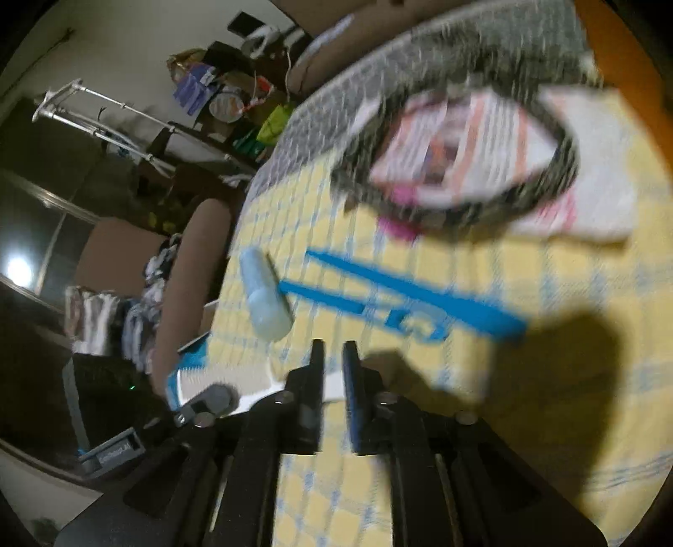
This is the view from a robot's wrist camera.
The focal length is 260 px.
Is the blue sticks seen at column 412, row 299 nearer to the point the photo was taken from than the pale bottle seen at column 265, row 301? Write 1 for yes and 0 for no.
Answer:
1
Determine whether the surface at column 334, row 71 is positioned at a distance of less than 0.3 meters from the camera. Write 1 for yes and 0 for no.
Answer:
0
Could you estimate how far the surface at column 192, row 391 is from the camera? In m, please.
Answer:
Roughly 0.136 meters from the viewpoint.
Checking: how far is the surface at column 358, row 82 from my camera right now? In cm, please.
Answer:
Maybe 35.1 centimeters.
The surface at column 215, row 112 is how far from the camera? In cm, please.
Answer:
The depth is 131.7 centimeters.
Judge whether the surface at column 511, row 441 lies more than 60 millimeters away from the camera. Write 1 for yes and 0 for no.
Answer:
1
